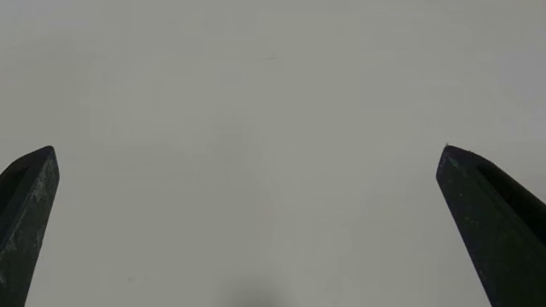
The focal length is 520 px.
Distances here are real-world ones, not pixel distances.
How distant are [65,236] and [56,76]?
14.2cm

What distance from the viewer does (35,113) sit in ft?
1.042

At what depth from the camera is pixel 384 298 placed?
0.774ft

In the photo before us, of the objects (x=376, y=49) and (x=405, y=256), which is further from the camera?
(x=376, y=49)

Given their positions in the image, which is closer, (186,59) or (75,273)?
(75,273)

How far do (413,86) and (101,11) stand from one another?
9.68 inches

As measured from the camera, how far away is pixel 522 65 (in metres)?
0.352

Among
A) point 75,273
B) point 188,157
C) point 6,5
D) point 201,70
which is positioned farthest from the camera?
point 6,5

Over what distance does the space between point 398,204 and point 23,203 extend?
0.205 meters

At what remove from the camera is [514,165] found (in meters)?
0.292

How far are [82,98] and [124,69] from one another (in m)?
0.039

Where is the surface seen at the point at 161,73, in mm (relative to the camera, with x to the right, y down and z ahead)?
(-77, -54, 348)

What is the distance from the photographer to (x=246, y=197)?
10.75 inches

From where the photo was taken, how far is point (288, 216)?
265mm

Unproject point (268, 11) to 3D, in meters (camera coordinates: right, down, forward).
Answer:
(-0.005, -0.108, 0.404)

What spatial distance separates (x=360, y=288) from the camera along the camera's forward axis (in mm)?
239

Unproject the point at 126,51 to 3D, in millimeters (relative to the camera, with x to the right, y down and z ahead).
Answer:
(-107, -74, 368)

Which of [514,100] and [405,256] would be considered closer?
[405,256]

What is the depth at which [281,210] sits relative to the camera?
268 mm

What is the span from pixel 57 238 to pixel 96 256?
0.024 m

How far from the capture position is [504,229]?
0.356 ft

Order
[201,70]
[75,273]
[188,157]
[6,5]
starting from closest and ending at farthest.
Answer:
1. [75,273]
2. [188,157]
3. [201,70]
4. [6,5]

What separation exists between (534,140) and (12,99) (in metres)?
0.316
